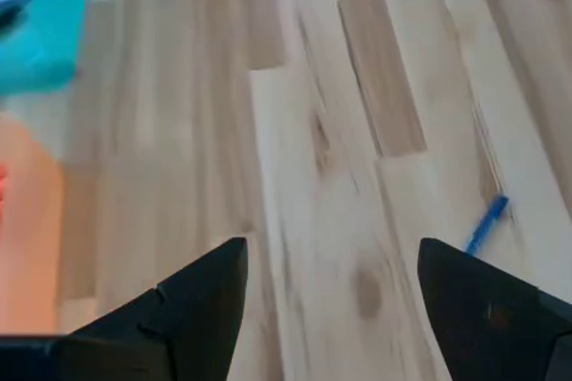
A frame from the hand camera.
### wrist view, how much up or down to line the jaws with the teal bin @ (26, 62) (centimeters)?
Up: 4.0 centimetres

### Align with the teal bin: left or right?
Left

